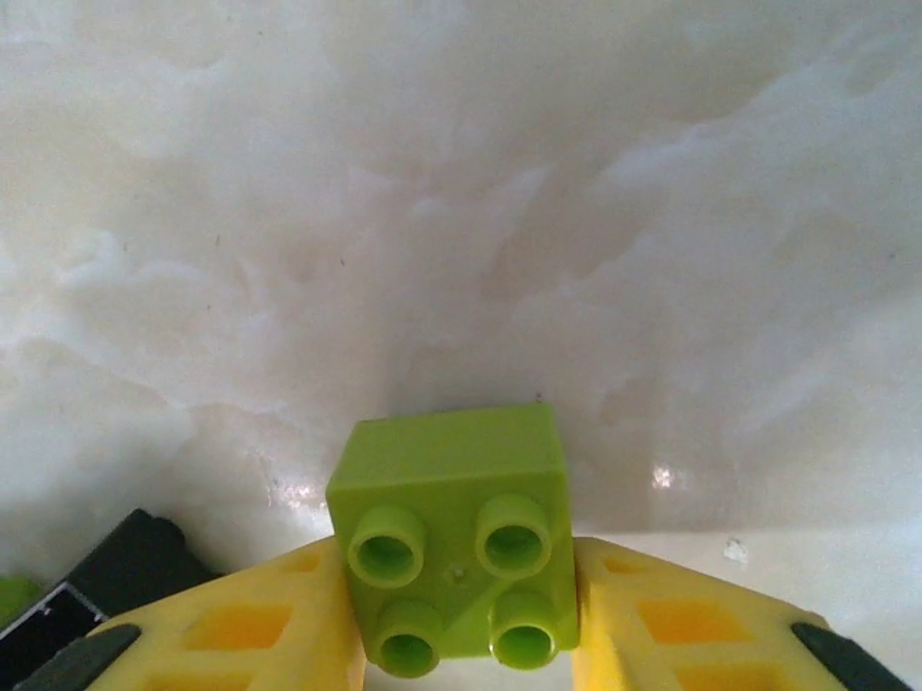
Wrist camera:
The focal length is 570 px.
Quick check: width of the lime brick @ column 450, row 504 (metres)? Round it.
0.03 m

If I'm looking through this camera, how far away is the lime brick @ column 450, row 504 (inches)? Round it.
3 in

